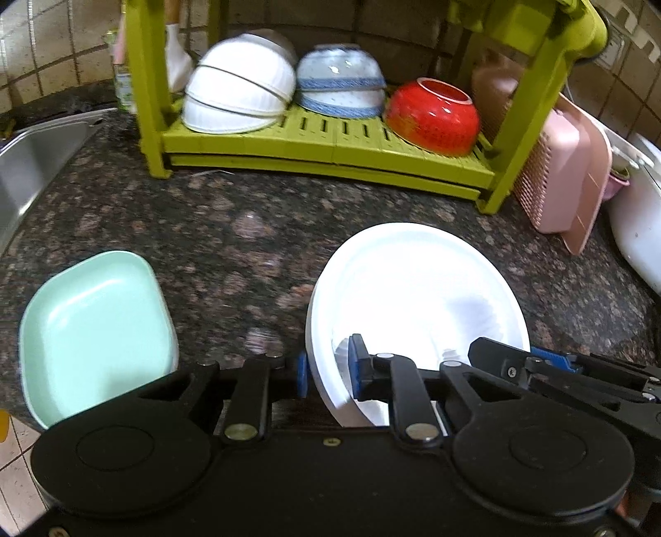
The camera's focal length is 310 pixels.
Looking at the mint square dish located at (95, 326) and the green rack located at (330, 141), the one further back is the green rack.
Measured point to point, the mint square dish located at (95, 326) and the red bowl located at (432, 116) are 15.4 inches apart.
The distance of the pink basket located at (561, 173) from the green rack located at (330, 141) is about 10.6 inches.
Measured from the camera, the pink basket located at (561, 173) is 10.7 inches away.
The distance between the lens and the white plate located at (413, 281) is 7.4 inches.
The z-distance from the camera to the surface at (182, 134) is 11.3 inches.
The distance of the dark granite counter located at (256, 215) from the white plate located at (413, 281) is about 7.2 inches.
The red bowl located at (432, 116) appears at a camera distance of 11.9 inches.
